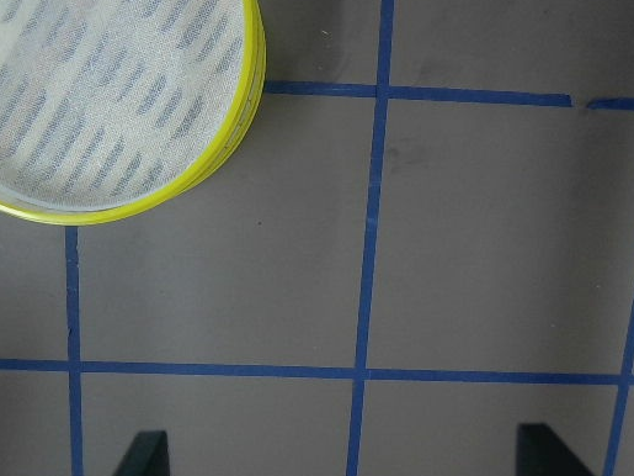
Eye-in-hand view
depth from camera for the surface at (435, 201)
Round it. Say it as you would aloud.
forty-seven centimetres

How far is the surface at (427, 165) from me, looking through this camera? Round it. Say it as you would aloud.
forty-six centimetres

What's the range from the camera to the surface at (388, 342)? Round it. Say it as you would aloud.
forty-nine centimetres

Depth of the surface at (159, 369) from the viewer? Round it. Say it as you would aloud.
forty-nine centimetres

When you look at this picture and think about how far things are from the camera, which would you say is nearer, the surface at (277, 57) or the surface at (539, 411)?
the surface at (277, 57)

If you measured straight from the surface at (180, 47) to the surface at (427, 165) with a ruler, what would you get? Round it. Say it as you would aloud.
twenty-two centimetres

